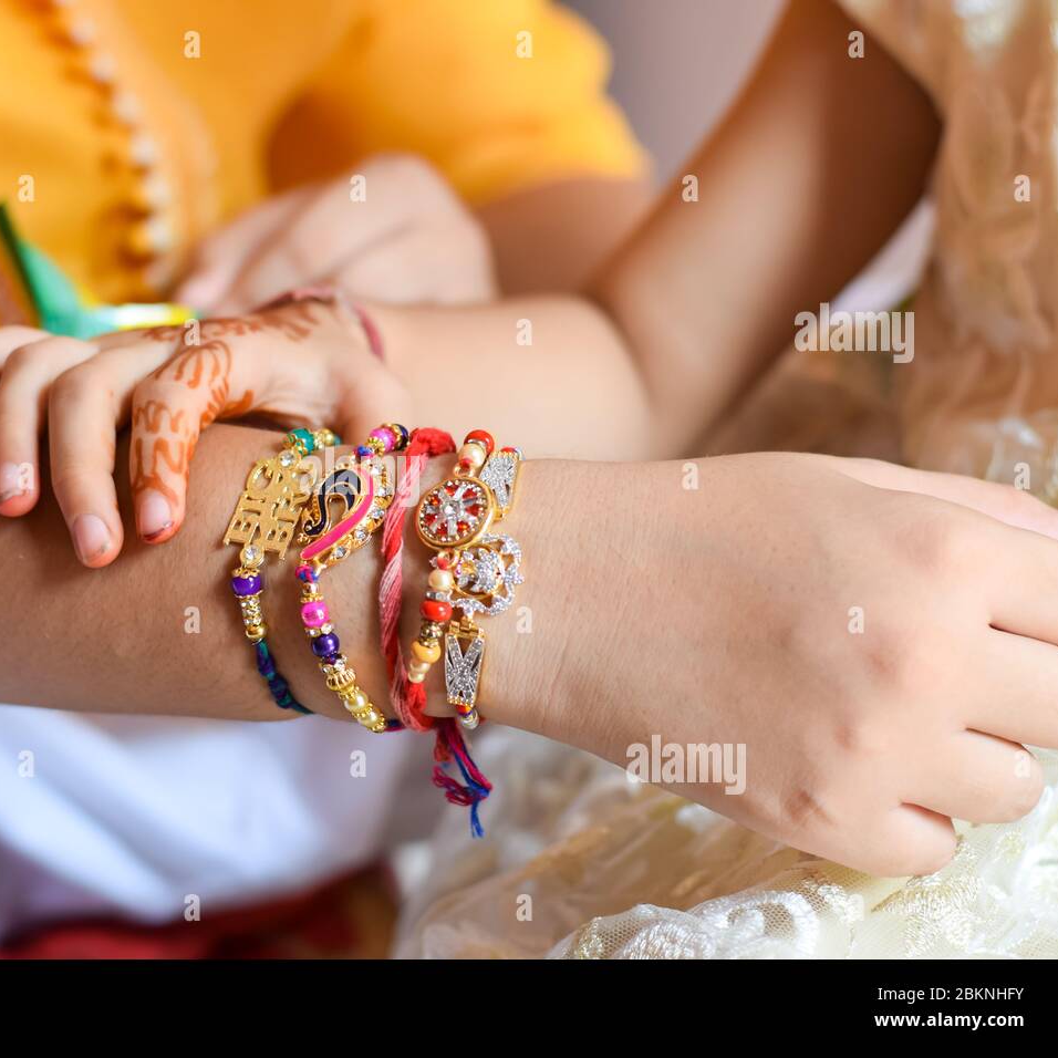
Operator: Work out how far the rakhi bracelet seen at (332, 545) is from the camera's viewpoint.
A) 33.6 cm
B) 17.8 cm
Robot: A
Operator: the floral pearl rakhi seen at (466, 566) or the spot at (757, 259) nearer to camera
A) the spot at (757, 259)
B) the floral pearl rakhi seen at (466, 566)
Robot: B
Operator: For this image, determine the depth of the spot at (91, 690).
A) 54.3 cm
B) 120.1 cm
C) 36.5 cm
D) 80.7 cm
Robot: C
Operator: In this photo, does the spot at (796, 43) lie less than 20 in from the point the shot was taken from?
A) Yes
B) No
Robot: A
